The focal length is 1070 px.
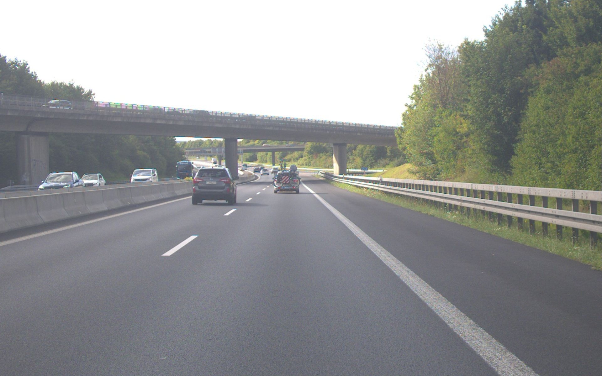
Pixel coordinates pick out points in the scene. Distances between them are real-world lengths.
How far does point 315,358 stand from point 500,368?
1.52 m

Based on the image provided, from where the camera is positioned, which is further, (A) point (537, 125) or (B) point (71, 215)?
(A) point (537, 125)

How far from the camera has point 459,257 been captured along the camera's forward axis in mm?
19238

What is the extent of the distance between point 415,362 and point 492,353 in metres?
0.91

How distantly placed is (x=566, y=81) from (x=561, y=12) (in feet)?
40.3

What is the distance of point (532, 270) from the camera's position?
55.4ft

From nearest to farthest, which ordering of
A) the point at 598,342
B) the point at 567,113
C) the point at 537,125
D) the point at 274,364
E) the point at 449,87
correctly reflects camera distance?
the point at 274,364 → the point at 598,342 → the point at 567,113 → the point at 537,125 → the point at 449,87

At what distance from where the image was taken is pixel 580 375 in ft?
26.8

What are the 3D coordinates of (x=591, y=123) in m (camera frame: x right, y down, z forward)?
(9.32, -1.92, 34.24)

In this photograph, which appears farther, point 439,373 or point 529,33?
point 529,33

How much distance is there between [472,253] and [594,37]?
2295 centimetres

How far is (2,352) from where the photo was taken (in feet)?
30.0

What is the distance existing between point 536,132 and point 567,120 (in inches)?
237

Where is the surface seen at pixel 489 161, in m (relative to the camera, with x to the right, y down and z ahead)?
(8.74, -1.02, 49.18)

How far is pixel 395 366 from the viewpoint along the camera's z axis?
8440 mm

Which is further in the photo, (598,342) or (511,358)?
(598,342)

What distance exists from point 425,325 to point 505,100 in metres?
34.4

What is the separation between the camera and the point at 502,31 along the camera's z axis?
52.0m

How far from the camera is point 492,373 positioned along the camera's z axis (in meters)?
8.23

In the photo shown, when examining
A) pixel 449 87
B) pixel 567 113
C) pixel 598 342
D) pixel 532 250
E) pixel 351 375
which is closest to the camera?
pixel 351 375

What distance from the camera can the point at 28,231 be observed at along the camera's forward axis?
2588 centimetres

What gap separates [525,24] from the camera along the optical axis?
5092 cm

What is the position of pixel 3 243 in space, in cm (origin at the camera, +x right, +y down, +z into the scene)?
(-602, 120, 2190)
